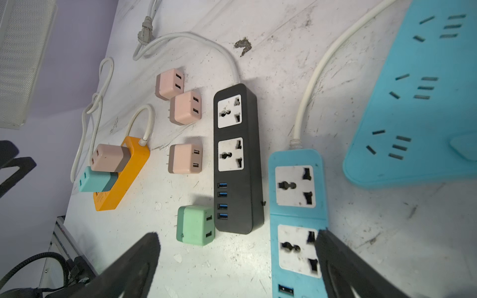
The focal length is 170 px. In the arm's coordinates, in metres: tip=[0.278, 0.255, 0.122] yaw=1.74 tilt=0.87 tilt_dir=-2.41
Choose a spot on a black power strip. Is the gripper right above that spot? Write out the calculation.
Black power strip: pixel (237, 166)
Going straight down, the gripper lands at: (276, 219)
Error right in the image ≈ -0.040 m
Error up in the image ≈ 0.049 m
Image right, in the arm's axes = (cos(yaw), sin(yaw)) = (cos(1.74), sin(1.74)) = (-0.168, 0.986)
Image up, in the arm's axes = (-sin(yaw), cos(yaw)) = (-0.986, -0.168)
Move = error right · image right + error up · image up = -0.040 · (-0.168, 0.986) + 0.049 · (-0.986, -0.168) = (-0.042, -0.048) m
Goal = tip + move = (0.278, 0.255) + (-0.042, -0.048) = (0.236, 0.207) m
Distance to move = √((-0.042)² + (-0.048)²) = 0.064 m
Lined up (within 0.02 m)? 0.064 ≥ 0.02, so no
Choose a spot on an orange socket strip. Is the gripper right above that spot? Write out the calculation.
Orange socket strip: pixel (106, 199)
Going straight down, the gripper lands at: (276, 219)
Error right in the image ≈ -0.338 m
Error up in the image ≈ 0.008 m
Image right, in the arm's axes = (cos(yaw), sin(yaw)) = (cos(1.74), sin(1.74)) = (-0.168, 0.986)
Image up, in the arm's axes = (-sin(yaw), cos(yaw)) = (-0.986, -0.168)
Move = error right · image right + error up · image up = -0.338 · (-0.168, 0.986) + 0.008 · (-0.986, -0.168) = (0.049, -0.335) m
Goal = tip + move = (0.278, 0.255) + (0.049, -0.335) = (0.327, -0.080) m
Distance to move = √(0.049² + (-0.335)²) = 0.339 m
Lined up (within 0.02 m)? 0.339 ≥ 0.02, so no
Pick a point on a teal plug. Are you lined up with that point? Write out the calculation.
Teal plug: pixel (95, 181)
Going straight down, the gripper lands at: (276, 219)
Error right in the image ≈ -0.304 m
Error up in the image ≈ 0.038 m
Image right, in the arm's axes = (cos(yaw), sin(yaw)) = (cos(1.74), sin(1.74)) = (-0.168, 0.986)
Image up, in the arm's axes = (-sin(yaw), cos(yaw)) = (-0.986, -0.168)
Move = error right · image right + error up · image up = -0.304 · (-0.168, 0.986) + 0.038 · (-0.986, -0.168) = (0.014, -0.306) m
Goal = tip + move = (0.278, 0.255) + (0.014, -0.306) = (0.292, -0.051) m
Distance to move = √(0.014² + (-0.306)²) = 0.306 m
Lined up (within 0.02 m)? 0.306 ≥ 0.02, so no
